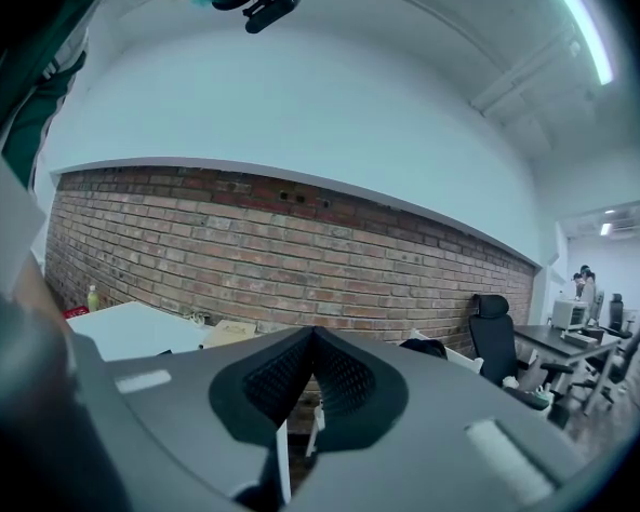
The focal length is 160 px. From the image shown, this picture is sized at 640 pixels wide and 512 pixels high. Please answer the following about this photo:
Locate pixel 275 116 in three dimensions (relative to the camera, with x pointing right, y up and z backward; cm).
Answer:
(-18.5, 58.7, -54.0)

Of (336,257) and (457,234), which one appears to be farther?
(457,234)

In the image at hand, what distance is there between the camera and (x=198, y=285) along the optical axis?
607mm

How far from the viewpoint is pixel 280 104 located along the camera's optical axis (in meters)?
0.543

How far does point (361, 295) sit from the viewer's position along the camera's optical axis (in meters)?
0.740

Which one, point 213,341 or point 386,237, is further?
point 386,237

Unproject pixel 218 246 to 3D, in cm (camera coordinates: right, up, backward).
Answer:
(-43.2, 3.7, -62.9)

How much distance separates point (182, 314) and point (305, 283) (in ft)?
1.940

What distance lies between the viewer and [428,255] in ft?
2.684

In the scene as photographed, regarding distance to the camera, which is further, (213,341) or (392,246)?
(392,246)

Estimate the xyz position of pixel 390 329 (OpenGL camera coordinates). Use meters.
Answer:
(0.362, -0.380, -0.766)

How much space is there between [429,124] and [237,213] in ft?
3.849

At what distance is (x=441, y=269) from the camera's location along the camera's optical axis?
83.6cm

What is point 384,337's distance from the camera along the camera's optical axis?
758 millimetres

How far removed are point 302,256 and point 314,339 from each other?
60.0cm

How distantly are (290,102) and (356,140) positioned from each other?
0.349 meters

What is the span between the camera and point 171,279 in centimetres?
58.1

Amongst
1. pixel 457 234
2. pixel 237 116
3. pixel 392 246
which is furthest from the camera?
pixel 457 234

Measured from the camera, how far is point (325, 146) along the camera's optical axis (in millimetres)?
579

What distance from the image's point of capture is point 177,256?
590 millimetres

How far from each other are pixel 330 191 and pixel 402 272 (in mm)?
538

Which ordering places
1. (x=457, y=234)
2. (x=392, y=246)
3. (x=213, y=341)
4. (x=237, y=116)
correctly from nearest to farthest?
(x=213, y=341)
(x=237, y=116)
(x=392, y=246)
(x=457, y=234)

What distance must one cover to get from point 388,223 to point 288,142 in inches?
23.16
